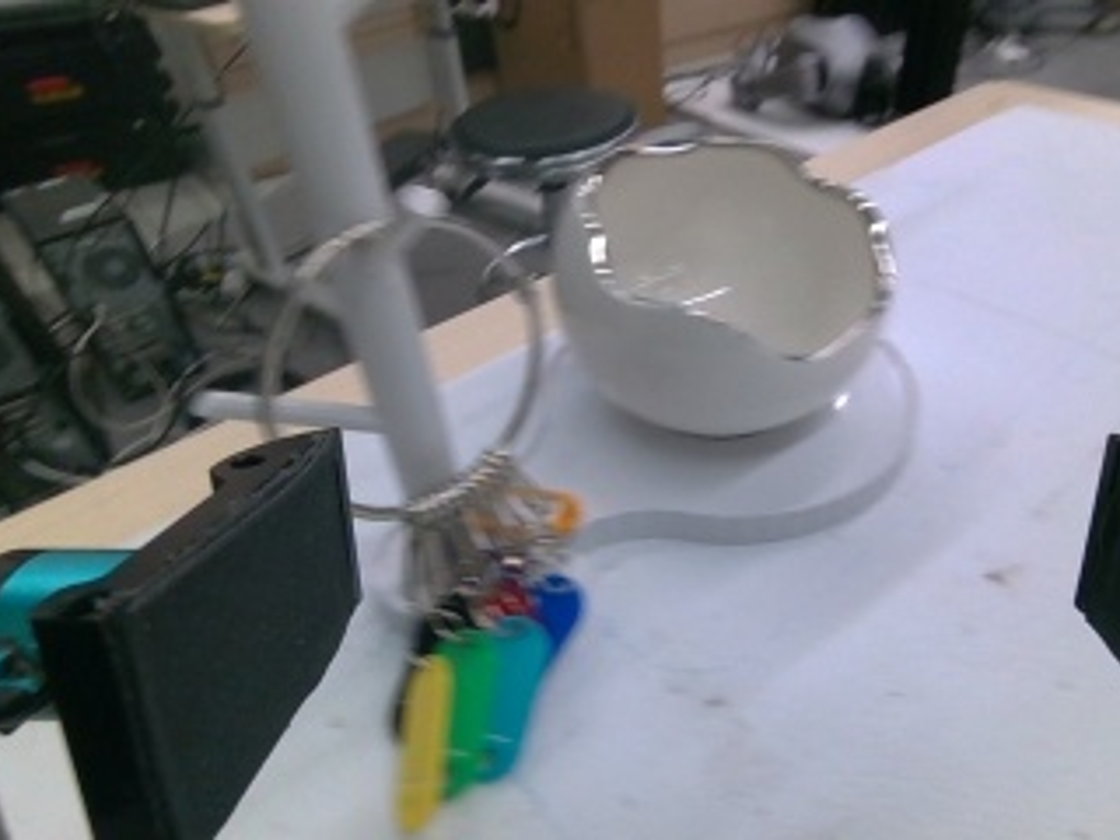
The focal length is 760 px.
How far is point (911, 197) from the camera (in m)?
0.523
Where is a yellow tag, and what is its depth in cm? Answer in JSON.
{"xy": [432, 684], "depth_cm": 21.1}
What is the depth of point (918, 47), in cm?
147.0
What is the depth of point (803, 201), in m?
0.330
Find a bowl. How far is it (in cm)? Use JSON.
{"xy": [719, 253], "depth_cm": 34.3}
